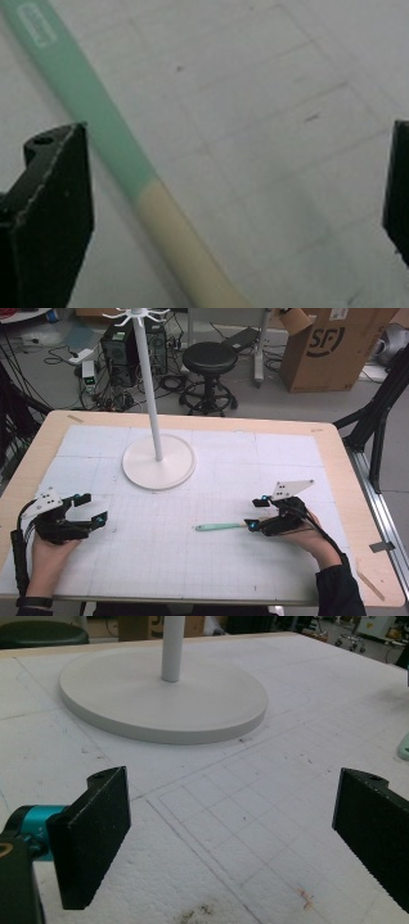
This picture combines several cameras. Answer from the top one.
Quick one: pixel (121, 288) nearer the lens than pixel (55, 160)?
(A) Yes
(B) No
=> (B) No
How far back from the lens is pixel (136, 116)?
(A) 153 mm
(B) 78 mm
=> (A) 153 mm
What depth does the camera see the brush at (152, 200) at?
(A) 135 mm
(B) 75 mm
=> (A) 135 mm
